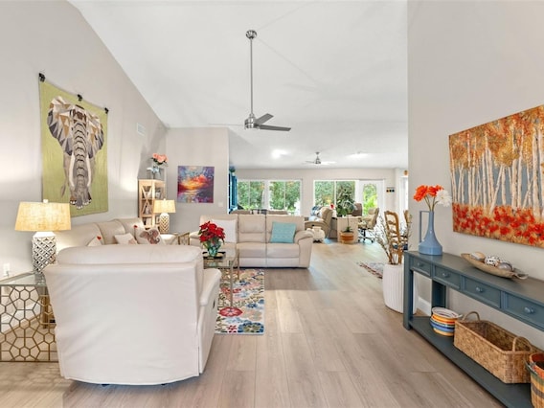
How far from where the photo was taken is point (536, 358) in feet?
5.83

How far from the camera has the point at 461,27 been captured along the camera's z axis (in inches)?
99.0

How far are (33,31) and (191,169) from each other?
409 centimetres

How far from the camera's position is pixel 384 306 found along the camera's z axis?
324 cm

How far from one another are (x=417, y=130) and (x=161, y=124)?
559 cm

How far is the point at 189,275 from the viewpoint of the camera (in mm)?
1557

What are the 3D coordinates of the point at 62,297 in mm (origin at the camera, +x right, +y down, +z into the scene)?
(-1243, 555, 1564)

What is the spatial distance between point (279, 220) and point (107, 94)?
12.3ft

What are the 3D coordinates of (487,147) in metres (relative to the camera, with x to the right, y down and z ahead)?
(1.72, -0.45, 2.26)

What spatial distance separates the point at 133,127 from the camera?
532 cm

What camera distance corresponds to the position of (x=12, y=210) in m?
2.65

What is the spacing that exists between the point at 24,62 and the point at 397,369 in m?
4.54

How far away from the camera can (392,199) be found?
1115 centimetres

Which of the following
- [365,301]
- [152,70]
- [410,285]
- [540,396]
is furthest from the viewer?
[152,70]

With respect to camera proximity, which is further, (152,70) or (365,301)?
(152,70)

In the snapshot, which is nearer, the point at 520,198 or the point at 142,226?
the point at 520,198

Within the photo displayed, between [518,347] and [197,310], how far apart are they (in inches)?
86.6

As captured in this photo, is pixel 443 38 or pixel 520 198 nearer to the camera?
pixel 520 198

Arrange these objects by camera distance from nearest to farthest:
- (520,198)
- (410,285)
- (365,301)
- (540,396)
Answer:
(540,396) → (520,198) → (410,285) → (365,301)

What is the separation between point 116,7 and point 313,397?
16.0ft

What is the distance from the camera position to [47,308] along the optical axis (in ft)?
7.50

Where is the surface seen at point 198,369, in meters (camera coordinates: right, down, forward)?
(-0.48, 1.07, 1.74)

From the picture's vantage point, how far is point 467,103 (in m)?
2.50
